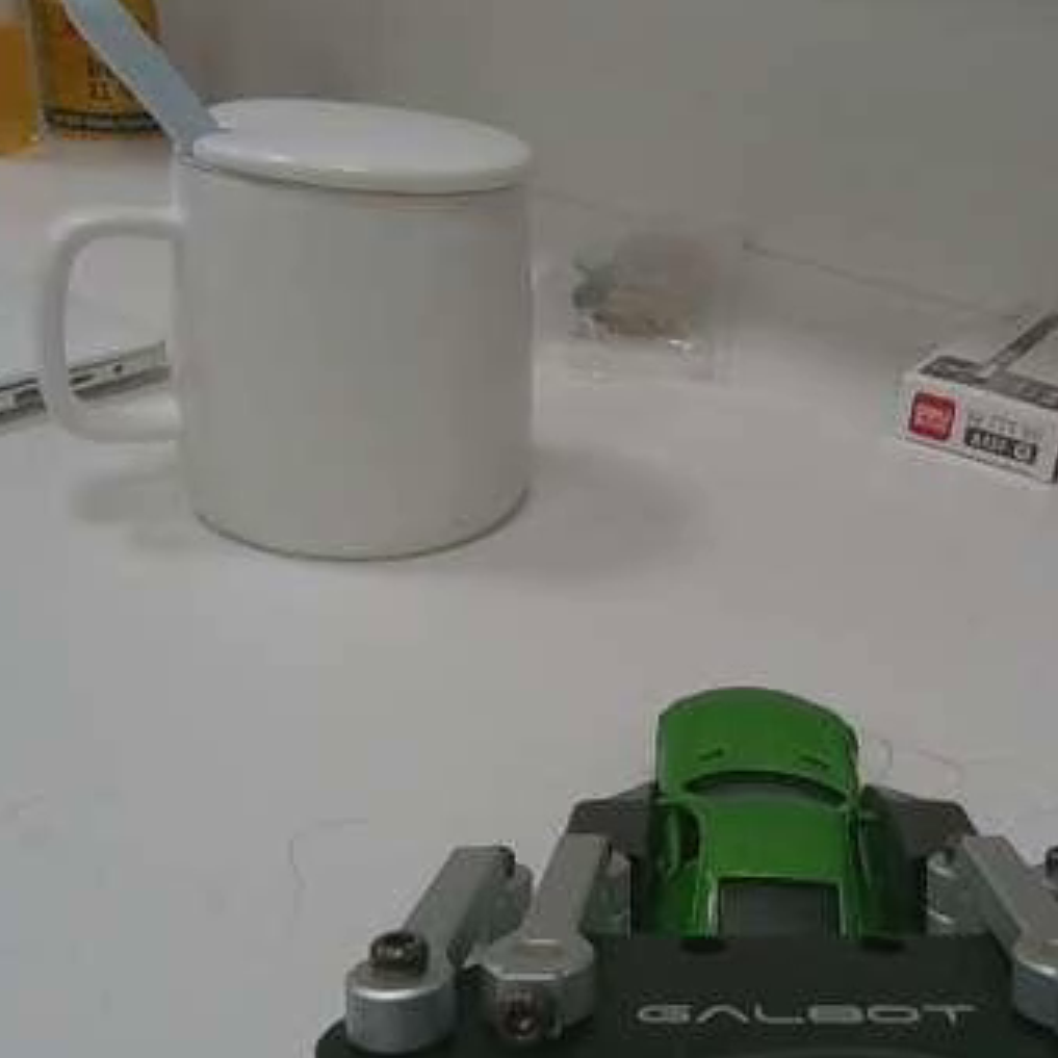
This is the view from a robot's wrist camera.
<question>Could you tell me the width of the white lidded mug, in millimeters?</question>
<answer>111 millimetres.</answer>
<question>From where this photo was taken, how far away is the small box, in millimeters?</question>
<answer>408 millimetres.</answer>
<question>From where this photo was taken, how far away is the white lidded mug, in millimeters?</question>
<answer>275 millimetres.</answer>
